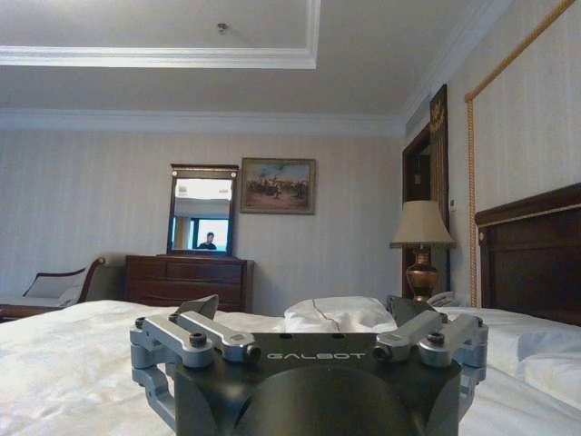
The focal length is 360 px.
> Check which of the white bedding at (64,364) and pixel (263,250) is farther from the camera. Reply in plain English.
Pixel (263,250), I'd say.
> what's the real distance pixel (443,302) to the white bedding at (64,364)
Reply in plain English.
Looks like 1.90 meters.
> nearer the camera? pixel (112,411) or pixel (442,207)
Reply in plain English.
It's pixel (112,411).
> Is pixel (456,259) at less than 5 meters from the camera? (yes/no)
yes
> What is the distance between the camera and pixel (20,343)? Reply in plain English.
Depth: 0.92 meters.
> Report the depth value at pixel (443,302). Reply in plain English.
Somewhere near 2.04 meters.
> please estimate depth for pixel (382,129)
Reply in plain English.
It's roughly 3.83 meters from the lens.
